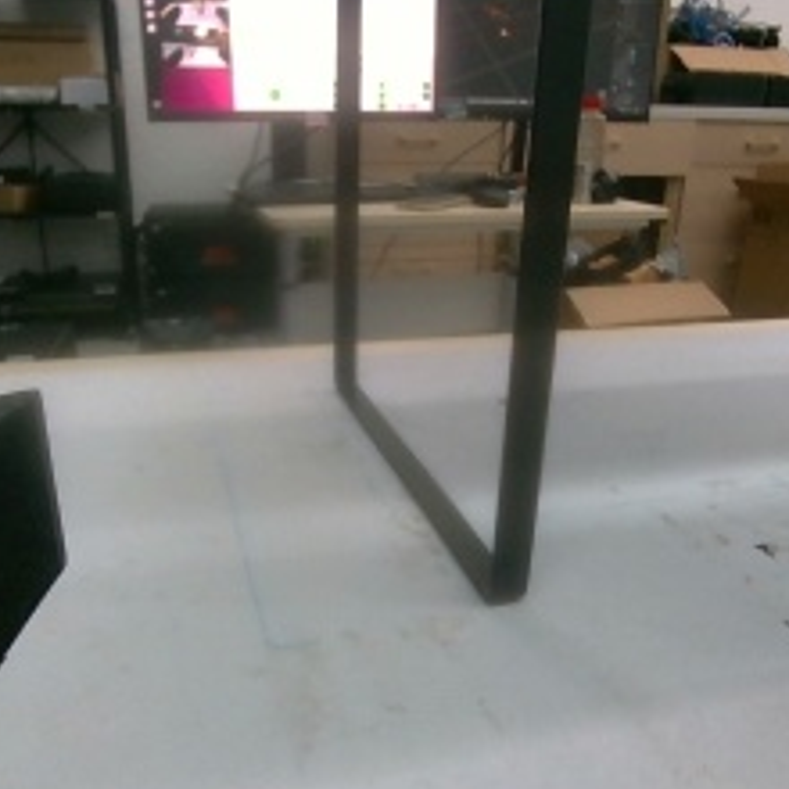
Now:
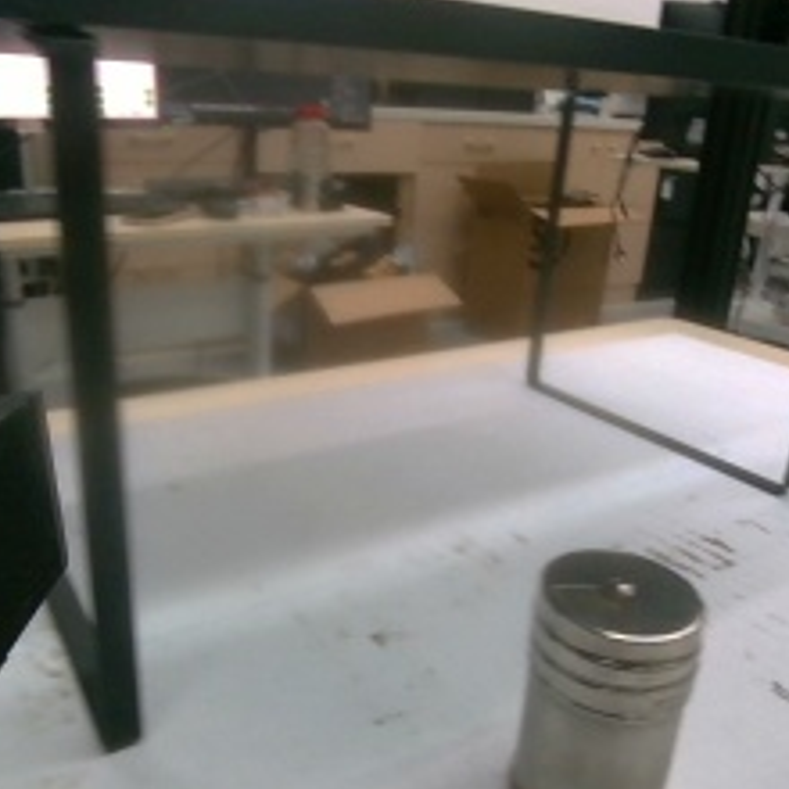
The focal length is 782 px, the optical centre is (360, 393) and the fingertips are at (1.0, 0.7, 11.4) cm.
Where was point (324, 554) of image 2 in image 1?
[680, 469]
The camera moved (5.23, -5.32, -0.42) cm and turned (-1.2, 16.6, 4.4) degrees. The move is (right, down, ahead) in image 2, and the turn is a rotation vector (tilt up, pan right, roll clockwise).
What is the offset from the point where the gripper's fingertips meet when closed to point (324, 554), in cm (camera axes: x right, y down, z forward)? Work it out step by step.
Match in image 1: (680, 469)
Lens distortion: small
Corrected for the turn = (680, 469) rotated by (1.2, -16.6, -4.4) degrees = (441, 433)
Disparity in y = 433 - 554 = -121 px
Pixels from centre = 433 - 393 = 40 px
Depth = (focal length × move down - pixels from centre × move ahead) / disparity = (782 × (-5.32) - 40 × (-0.42)) / (-121) = (-4160.24 - (-16.8)) / (-121) = -4143.44 / (-121) = 34.2 cm
Right of the camera = (x - centre x) × depth / focal length = (324 - 360) × 34.2 / 782 = -1.6 cm
Down from the camera = (y - centre y) × depth / focal length = (554 - 393) × 34.2 / 782 = 7.0 cm
Offset = (right, down, depth) - fingertips = (-1.6, 7.0, 34.2) - (1.0, 0.7, 11.4) = (-2.6, 6.3, 22.8) cm
Would closing now pinch that exact spot? no
